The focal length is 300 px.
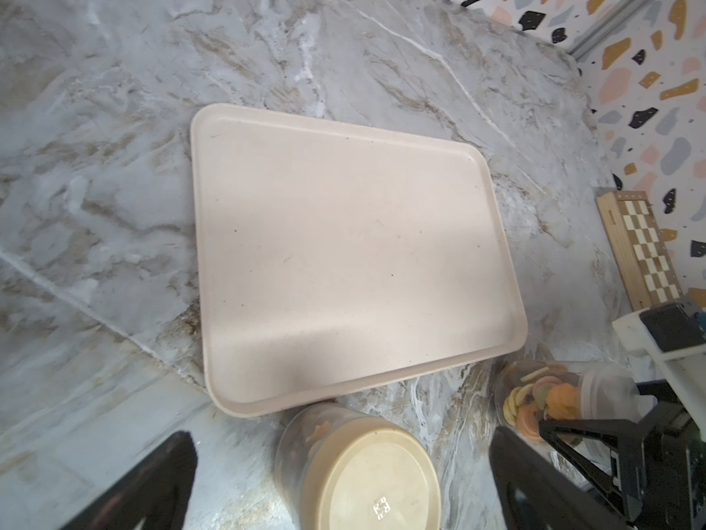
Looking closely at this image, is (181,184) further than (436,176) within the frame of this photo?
No

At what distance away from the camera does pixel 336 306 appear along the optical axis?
29.3 cm

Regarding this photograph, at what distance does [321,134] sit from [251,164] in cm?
9.0

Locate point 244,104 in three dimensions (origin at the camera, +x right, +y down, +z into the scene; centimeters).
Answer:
(-11.3, -15.5, 30.8)

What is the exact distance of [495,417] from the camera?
1.143 ft

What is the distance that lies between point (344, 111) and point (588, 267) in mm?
461

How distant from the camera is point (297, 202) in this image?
0.992 feet

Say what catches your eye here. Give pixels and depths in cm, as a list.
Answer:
- open jar (603, 390): 26.8 cm

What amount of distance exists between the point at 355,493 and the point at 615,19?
0.920 meters

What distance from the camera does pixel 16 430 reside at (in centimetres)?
18.0

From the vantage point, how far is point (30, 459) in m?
0.180

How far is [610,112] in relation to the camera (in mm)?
666

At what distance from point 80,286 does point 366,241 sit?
0.809ft

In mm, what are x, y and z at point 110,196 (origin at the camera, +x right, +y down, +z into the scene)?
(-198, -52, 236)

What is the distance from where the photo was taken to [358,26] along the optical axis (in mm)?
409

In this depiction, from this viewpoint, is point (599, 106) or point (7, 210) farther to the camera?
point (599, 106)

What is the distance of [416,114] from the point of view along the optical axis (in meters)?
0.416
